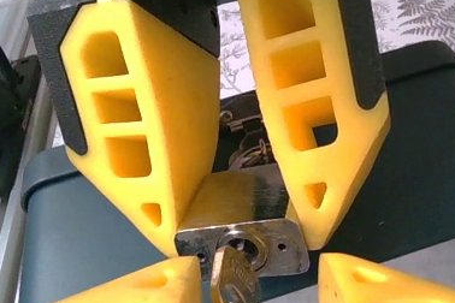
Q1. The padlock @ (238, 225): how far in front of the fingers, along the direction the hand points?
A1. Approx. 1.1 cm

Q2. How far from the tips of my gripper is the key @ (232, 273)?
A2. Approx. 0.7 cm

